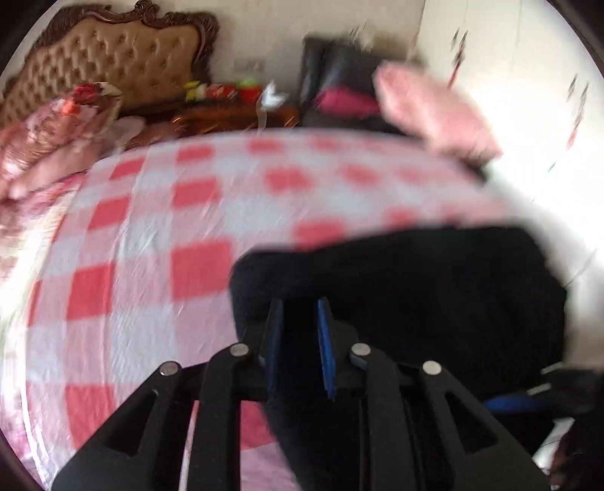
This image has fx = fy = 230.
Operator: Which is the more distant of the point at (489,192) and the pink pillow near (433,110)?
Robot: The pink pillow near (433,110).
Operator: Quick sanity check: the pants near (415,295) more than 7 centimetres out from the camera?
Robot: Yep.
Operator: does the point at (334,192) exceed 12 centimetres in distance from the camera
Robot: Yep.
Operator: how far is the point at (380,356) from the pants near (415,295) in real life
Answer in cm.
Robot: 9.5 centimetres.
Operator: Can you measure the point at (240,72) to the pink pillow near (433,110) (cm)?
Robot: 106.3 centimetres.
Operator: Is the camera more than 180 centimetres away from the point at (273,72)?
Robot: Nope.
